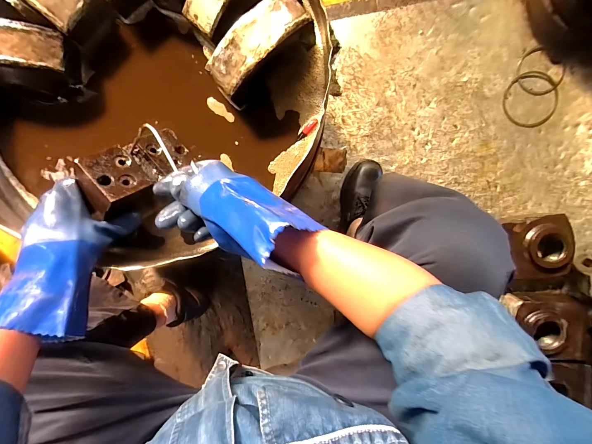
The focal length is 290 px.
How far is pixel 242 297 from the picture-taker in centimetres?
75.6

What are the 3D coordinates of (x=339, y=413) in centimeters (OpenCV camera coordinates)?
(2.9, 12.9, 19.5)

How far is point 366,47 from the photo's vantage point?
72.9cm

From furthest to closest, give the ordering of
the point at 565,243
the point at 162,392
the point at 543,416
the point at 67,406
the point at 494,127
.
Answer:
the point at 494,127
the point at 565,243
the point at 162,392
the point at 67,406
the point at 543,416

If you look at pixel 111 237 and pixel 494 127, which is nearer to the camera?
pixel 111 237

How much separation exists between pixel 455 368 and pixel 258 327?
0.623 metres

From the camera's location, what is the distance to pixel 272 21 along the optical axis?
0.379m

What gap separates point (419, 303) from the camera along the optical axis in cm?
23.2

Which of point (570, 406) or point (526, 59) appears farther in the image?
point (526, 59)

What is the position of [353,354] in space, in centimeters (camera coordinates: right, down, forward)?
(7.1, 16.3, 35.4)

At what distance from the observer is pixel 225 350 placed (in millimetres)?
775

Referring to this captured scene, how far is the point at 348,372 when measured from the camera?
0.361 meters

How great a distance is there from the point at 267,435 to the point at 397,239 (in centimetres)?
23.0

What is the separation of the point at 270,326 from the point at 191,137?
1.686 feet

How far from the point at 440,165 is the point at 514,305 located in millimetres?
367

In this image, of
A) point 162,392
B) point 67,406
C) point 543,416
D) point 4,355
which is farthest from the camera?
point 162,392

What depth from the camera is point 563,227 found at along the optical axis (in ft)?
2.098

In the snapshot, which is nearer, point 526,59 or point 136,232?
point 136,232

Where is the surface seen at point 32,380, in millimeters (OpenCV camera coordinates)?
(-326, 196, 357)

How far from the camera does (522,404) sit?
15.8 centimetres

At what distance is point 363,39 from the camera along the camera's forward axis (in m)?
0.728

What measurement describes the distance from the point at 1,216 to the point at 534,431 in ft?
2.065

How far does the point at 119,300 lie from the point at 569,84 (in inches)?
46.44
